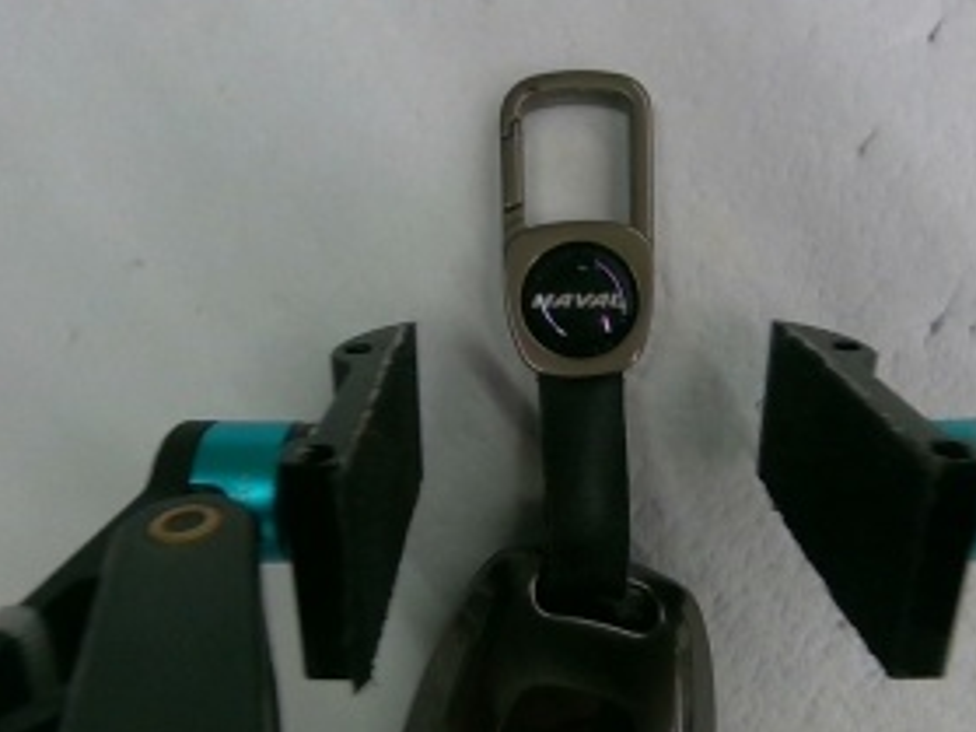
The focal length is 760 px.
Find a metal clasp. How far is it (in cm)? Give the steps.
Pixel: (575, 134)
Edges: (577, 71), (577, 376)
Size in pixels = 376 - 71 = 305 px
Actual size: about 4.3 cm
Distance from the camera = focal length * actual size / size in pixels = 760 * 4.3 / 305 = 10.7 cm
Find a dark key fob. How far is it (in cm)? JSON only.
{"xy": [564, 684], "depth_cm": 9.2}
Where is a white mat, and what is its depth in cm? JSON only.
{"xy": [36, 145], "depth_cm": 11.3}
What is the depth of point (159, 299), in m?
0.113
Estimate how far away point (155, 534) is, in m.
0.061
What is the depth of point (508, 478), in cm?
11.1
